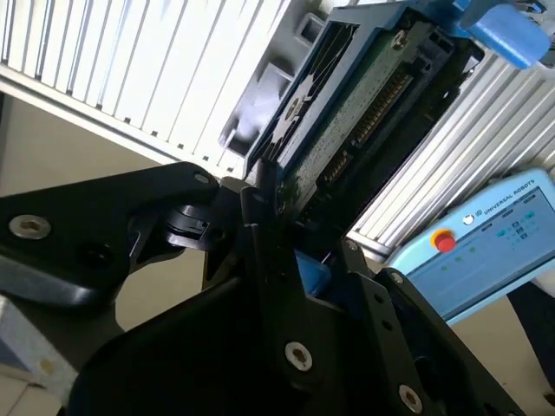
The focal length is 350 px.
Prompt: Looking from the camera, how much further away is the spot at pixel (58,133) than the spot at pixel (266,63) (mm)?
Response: 925

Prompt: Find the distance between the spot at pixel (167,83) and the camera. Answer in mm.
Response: 467

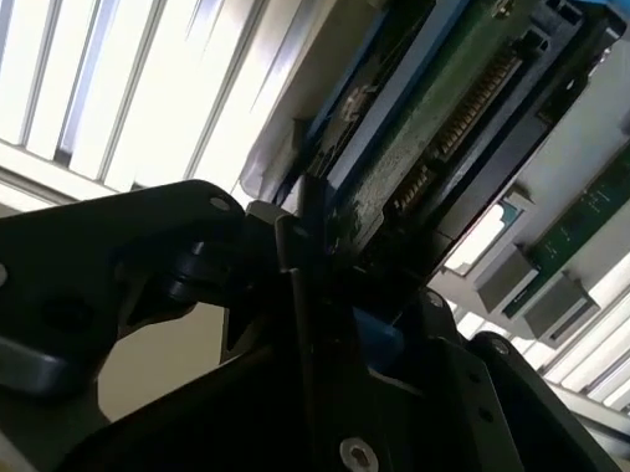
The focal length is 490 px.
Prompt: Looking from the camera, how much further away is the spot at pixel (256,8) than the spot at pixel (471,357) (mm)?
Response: 118

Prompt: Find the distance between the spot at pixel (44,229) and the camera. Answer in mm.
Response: 83

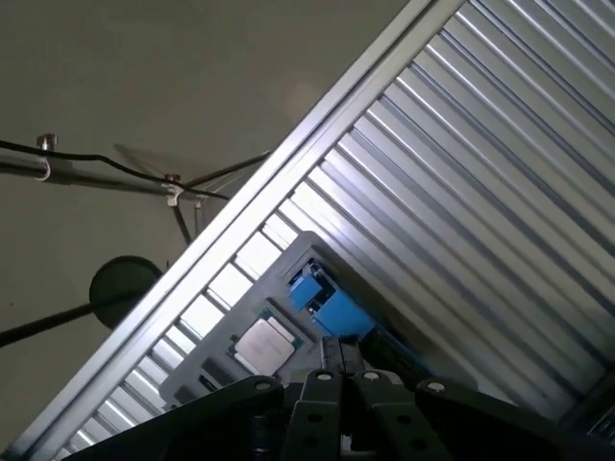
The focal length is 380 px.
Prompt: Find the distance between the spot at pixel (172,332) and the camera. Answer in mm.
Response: 355

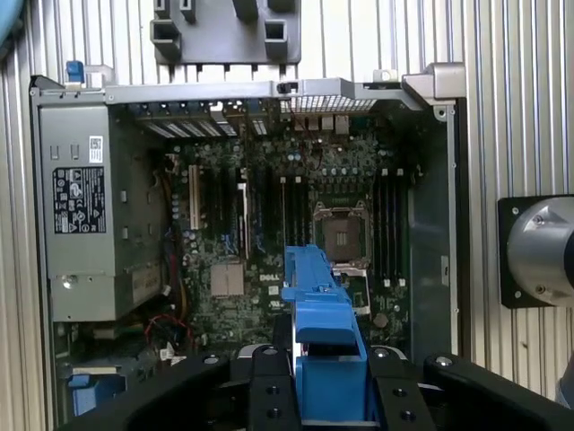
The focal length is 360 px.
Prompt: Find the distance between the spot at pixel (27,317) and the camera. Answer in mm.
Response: 536

